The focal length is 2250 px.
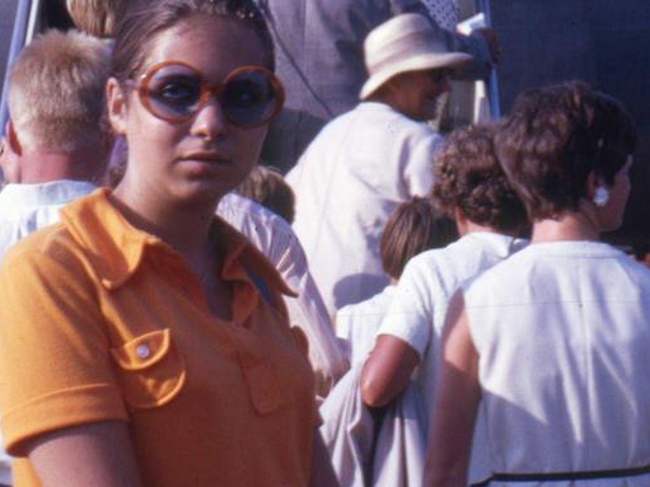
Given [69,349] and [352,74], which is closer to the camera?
[69,349]

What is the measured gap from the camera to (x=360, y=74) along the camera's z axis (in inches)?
245

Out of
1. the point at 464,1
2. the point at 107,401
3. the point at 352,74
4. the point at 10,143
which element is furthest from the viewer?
the point at 464,1

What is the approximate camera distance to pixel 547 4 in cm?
991

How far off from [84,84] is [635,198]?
262 inches

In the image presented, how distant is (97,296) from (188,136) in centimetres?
26

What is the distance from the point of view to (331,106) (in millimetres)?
6254

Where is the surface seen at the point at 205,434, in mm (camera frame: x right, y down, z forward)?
(-142, 227, 2723)

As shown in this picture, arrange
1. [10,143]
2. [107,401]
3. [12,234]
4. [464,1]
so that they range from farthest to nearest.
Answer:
[464,1]
[10,143]
[12,234]
[107,401]

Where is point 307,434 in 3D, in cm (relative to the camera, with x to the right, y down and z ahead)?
(-2, 25, 293)

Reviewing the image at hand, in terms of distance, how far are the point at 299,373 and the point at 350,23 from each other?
3302mm

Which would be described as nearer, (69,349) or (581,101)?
(69,349)

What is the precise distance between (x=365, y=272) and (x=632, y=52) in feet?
16.1

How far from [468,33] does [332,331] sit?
239 centimetres

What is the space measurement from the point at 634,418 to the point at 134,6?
1.52 m

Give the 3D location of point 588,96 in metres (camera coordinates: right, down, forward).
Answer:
(0.50, -0.28, 4.25)

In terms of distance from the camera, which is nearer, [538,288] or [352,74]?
[538,288]

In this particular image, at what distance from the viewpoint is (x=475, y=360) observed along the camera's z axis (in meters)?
4.16

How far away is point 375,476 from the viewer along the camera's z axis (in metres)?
4.55

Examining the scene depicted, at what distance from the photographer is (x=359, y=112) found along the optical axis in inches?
216

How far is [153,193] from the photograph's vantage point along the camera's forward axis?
2.87 m

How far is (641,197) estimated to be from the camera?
10380mm

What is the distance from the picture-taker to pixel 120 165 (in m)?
4.43
